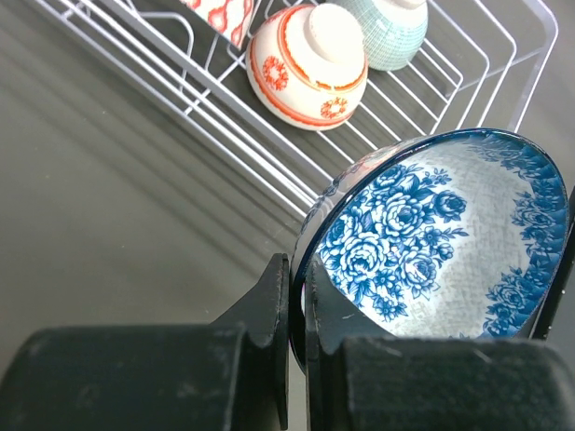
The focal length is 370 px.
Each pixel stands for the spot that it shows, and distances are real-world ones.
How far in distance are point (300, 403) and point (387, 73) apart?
13.11 inches

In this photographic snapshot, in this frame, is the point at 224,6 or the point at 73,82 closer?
the point at 224,6

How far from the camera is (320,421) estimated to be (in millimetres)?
63

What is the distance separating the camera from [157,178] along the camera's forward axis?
29.2cm

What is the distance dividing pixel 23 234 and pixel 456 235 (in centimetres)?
27.3

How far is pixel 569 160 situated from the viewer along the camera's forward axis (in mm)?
495

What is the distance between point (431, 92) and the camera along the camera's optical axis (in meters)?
0.41

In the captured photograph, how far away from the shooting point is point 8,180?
255 mm

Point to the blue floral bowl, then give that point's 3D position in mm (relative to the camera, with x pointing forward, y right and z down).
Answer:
(440,243), at (168, 71, 13)

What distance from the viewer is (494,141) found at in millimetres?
129

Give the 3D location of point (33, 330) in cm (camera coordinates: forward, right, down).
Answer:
(24.2, -16.8, 7.7)

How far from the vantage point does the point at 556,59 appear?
0.54m

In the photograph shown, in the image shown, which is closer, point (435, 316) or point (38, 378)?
point (38, 378)

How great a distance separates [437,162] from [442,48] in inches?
14.58

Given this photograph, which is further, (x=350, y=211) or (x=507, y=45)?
(x=507, y=45)

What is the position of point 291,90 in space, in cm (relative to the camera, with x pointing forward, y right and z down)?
(29.0, 0.3, -9.9)

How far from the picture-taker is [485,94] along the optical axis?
456mm

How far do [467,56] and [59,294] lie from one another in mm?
512
